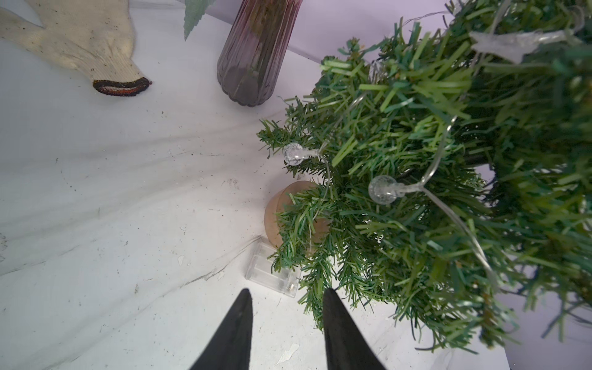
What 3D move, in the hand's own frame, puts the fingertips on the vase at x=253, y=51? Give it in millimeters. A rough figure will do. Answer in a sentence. Using the gripper's own axes, the move from the fingertips to the vase at x=253, y=51 is 52 millimetres left, 109 millimetres up and 273 millimetres forward.
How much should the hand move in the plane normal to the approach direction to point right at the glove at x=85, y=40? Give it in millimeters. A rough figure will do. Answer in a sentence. The gripper should go 281 millimetres left and 122 millimetres up.
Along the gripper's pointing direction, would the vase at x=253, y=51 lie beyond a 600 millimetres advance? no
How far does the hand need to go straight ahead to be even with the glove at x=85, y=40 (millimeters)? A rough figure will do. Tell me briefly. Still 272 millimetres.
